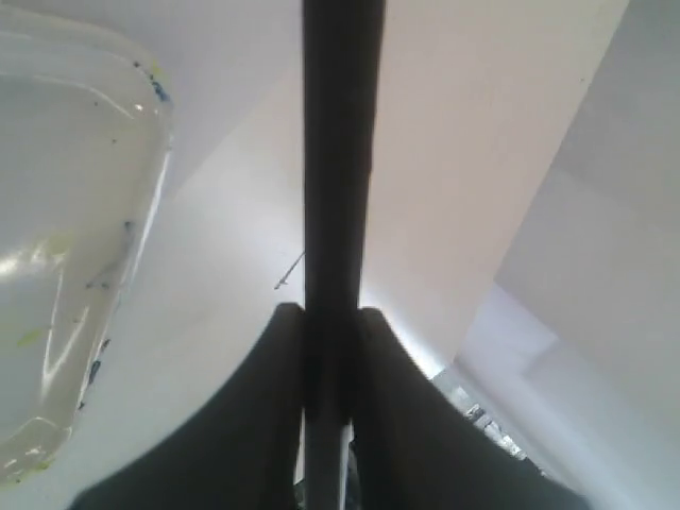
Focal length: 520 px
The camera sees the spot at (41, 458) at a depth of 23.2 cm.
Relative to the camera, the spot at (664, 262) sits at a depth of 46.5 cm.
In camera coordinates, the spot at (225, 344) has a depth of 28.2 cm.
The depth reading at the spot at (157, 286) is 22.1 cm.
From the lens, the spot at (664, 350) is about 49.0 cm away.
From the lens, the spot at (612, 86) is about 44.8 cm away.
